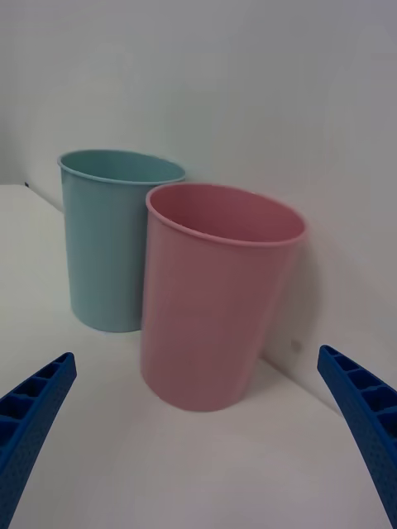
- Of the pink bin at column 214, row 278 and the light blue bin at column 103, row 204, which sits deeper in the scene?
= light blue bin
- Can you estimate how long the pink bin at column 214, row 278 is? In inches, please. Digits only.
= 10.4
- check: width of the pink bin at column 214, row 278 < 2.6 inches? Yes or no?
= No.
